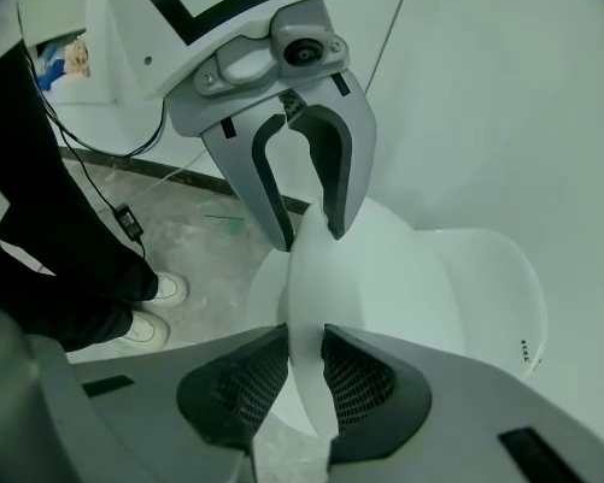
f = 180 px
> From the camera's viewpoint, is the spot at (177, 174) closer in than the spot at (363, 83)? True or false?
false
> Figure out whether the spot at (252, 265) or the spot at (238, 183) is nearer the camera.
the spot at (238, 183)
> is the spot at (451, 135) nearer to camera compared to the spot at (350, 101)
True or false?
false
